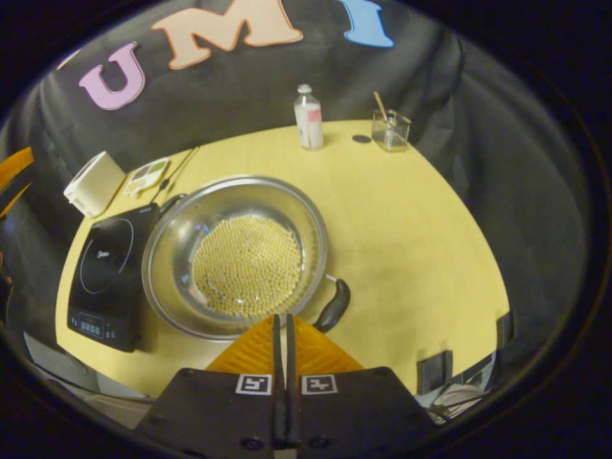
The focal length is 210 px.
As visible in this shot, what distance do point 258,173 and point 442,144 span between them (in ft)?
2.468

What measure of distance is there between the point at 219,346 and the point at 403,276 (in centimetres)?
29.7

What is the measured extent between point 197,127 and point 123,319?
0.643 metres

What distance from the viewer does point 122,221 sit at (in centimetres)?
31.6

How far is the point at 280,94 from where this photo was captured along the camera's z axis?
48.6cm

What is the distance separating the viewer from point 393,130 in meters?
0.449

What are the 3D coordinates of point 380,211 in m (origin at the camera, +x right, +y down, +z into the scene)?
(0.143, -0.038, 0.369)

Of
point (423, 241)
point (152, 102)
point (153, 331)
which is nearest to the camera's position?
point (153, 331)

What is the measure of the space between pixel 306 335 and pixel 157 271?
252mm

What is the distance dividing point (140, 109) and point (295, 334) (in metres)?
0.765

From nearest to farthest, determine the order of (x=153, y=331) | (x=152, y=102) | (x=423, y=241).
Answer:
(x=153, y=331)
(x=423, y=241)
(x=152, y=102)

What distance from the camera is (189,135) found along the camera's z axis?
53.7 cm

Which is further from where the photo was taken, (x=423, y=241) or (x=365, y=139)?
(x=365, y=139)

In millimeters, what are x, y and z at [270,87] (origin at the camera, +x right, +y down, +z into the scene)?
(-86, -477, 457)

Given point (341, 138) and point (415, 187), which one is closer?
point (415, 187)

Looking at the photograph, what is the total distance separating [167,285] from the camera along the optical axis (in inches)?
9.43

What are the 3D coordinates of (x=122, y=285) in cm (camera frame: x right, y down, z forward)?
(-30.9, 10.8, 22.8)

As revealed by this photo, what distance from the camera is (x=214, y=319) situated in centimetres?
23.3

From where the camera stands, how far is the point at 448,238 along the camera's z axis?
1.062 ft

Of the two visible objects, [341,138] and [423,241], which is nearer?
[423,241]

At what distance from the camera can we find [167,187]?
457 millimetres

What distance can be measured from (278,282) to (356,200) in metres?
0.232

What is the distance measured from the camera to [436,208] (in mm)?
369
